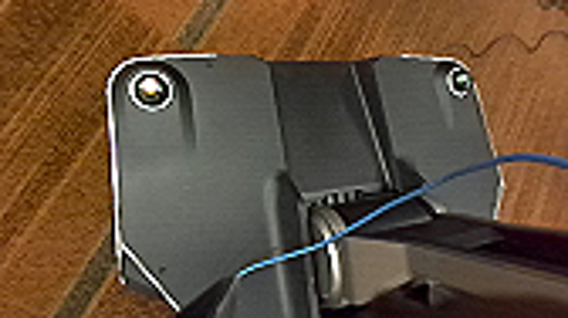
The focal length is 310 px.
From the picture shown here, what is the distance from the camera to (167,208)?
0.391 m

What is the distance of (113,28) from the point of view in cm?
66.0

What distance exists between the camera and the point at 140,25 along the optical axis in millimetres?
678

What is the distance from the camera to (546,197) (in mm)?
1072

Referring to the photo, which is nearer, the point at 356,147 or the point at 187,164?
the point at 187,164

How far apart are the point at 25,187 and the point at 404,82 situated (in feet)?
2.425

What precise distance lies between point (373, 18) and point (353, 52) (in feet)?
0.440

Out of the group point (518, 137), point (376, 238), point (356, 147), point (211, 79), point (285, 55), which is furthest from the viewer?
point (518, 137)

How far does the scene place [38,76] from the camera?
0.615m

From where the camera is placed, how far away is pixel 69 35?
0.635m

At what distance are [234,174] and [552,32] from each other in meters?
1.392

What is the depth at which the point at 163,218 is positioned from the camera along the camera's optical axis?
389 mm

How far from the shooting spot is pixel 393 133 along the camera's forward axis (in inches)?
20.36

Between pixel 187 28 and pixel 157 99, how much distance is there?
15.28 inches

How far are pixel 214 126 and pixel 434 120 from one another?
0.394m

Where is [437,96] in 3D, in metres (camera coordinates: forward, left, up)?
(0.554, -0.278, 0.113)

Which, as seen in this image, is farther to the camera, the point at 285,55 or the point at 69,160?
the point at 285,55

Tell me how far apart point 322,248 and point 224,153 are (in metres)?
0.174

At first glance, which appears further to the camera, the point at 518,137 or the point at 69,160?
the point at 518,137

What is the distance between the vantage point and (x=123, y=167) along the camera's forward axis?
0.383m

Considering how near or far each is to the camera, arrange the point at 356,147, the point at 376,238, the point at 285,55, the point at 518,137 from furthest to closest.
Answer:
the point at 518,137 → the point at 285,55 → the point at 356,147 → the point at 376,238

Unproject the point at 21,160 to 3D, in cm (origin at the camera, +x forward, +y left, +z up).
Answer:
(59.7, 51.0, -0.3)

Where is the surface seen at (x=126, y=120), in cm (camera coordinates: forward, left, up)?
(38.8, 19.9, 4.9)
